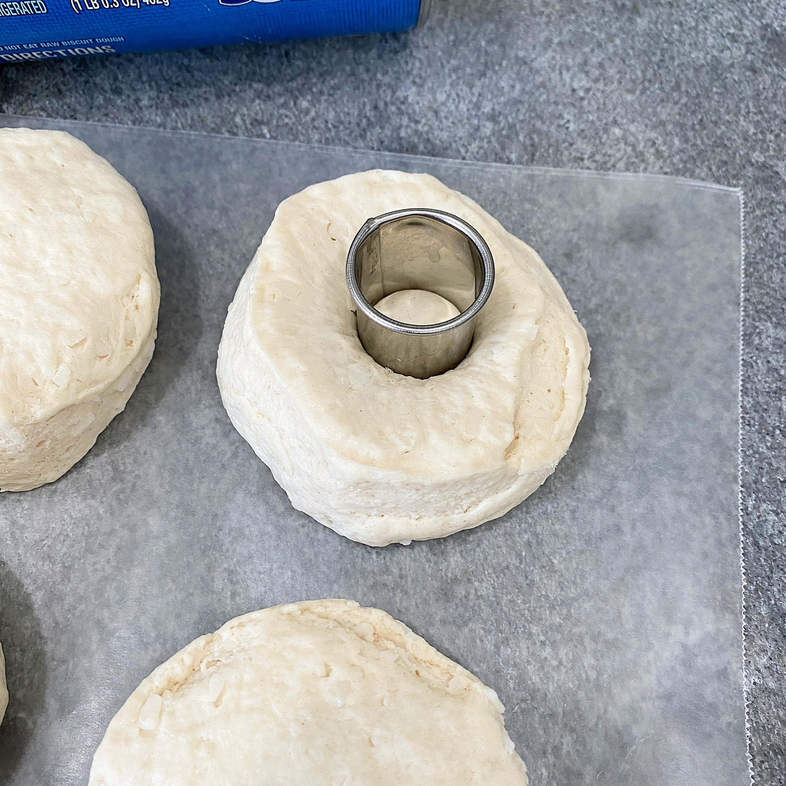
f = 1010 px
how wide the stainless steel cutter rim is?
Around 0.027 m, I'd say.
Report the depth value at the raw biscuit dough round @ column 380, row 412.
0.193 m or so.
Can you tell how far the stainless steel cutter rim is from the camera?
Estimated at 0.195 m.
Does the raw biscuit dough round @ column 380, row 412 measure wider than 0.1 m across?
Nope
